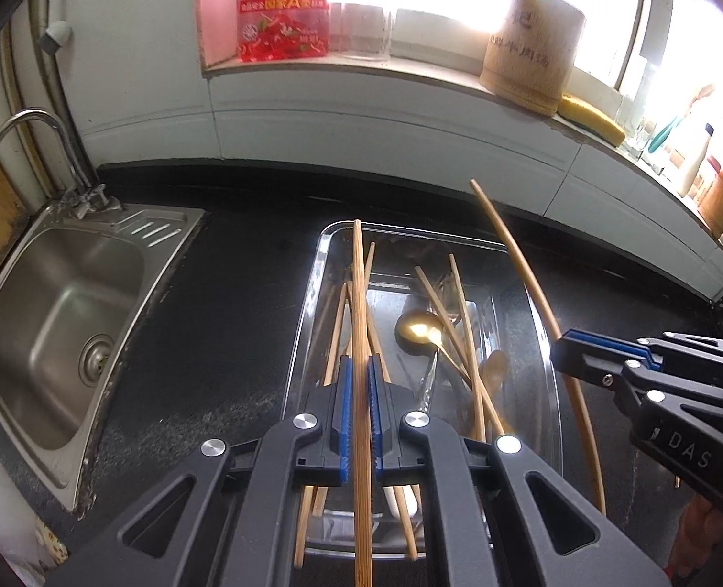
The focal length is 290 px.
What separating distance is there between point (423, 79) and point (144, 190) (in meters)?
0.434

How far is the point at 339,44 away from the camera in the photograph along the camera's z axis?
248 mm

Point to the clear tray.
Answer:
(307, 325)

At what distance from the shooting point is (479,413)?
20.5cm

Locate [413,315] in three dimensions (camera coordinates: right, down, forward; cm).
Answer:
(4.8, 2.0, 26.6)

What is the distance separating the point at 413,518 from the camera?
6.50 inches

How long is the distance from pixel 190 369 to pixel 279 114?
0.941ft

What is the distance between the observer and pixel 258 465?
0.198 feet

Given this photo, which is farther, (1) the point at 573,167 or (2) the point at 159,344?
(1) the point at 573,167

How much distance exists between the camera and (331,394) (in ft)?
0.319

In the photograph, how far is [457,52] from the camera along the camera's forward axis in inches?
9.92

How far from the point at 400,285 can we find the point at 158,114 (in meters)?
0.404

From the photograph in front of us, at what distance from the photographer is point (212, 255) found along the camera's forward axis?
0.295 metres

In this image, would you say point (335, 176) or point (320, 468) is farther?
point (335, 176)

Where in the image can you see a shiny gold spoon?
(420, 332)

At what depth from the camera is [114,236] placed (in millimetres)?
294

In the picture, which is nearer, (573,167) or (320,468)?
(320,468)

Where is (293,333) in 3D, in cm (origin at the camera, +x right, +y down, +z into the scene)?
(-6.0, 3.6, 25.3)

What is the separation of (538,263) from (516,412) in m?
0.206
